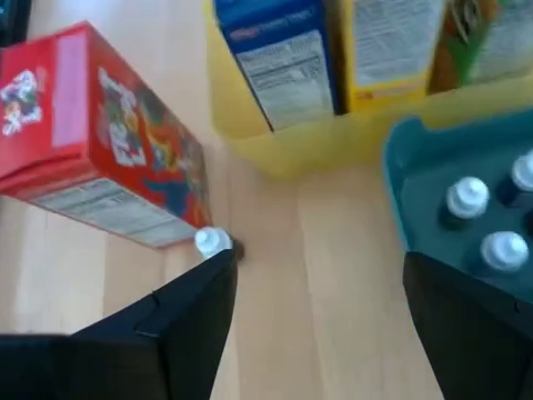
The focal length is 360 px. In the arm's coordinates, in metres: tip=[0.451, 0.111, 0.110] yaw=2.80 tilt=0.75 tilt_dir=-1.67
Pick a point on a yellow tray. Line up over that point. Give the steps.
Yellow tray: at (294, 150)
Where the gripper would land: (345, 304)
Gap right in the picture ≈ -0.022 m
Gap up in the picture ≈ 0.081 m
Picture right, in the arm's axes = (cos(yaw), sin(yaw)) = (cos(2.80), sin(2.80)) = (-0.942, 0.335)
Picture up, in the arm's axes = (-sin(yaw), cos(yaw)) = (-0.335, -0.942)
Move = gap right × picture right + gap up × picture up = -0.022 × (-0.942, 0.335) + 0.081 × (-0.335, -0.942) = (-0.006, -0.084) m
Goal = tip + move = (0.451, 0.111) + (-0.006, -0.084) = (0.445, 0.027) m
Distance to move = √((-0.006)² + (-0.084)²) = 0.084 m
Lined up to begin with (within 0.02 m)? 0.084 ≥ 0.02, so no
